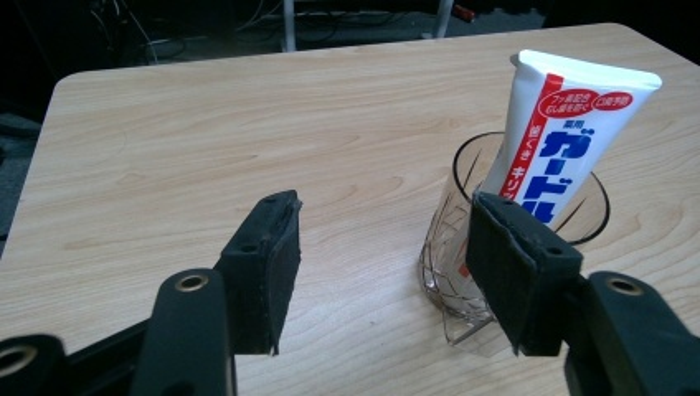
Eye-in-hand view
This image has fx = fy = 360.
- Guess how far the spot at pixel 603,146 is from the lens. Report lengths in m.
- 0.158 m or so.
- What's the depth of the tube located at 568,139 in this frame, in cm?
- It's roughly 15.8 cm from the lens.
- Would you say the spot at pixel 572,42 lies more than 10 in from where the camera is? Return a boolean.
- True
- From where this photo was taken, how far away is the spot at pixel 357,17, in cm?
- It's 199.8 cm away.
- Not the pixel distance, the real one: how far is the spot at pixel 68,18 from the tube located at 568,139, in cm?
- About 145.6 cm, straight-line.
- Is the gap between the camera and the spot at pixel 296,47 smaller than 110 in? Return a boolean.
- True
